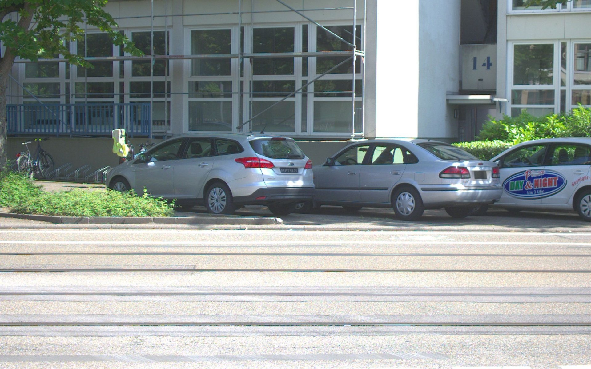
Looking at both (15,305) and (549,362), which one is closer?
(549,362)

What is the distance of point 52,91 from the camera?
31.7 m

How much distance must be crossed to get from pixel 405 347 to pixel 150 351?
71.4 inches

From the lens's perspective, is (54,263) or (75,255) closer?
(54,263)

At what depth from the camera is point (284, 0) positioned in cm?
2707

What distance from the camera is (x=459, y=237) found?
51.0 ft

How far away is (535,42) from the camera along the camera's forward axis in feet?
104

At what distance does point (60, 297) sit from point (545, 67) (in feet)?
90.4

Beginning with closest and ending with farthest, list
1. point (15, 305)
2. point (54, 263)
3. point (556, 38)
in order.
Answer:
point (15, 305) < point (54, 263) < point (556, 38)

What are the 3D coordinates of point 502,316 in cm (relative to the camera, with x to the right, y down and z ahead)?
(172, 111, 867)

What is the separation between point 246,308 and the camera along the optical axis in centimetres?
893

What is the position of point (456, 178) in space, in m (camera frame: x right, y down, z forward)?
(2.72, -0.04, 17.53)

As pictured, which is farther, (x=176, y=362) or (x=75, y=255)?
(x=75, y=255)

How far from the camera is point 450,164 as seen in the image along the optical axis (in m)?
17.8

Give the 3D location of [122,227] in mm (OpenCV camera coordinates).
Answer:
(-2657, 719, 16416)

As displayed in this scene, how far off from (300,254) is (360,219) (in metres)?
5.82

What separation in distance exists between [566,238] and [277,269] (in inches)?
232

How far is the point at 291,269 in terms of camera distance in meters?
11.5

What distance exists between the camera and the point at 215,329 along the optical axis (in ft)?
26.2

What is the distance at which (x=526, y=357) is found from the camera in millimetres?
7280

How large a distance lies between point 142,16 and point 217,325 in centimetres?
2171

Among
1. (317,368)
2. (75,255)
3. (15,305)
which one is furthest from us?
(75,255)

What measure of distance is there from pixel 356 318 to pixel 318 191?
966cm
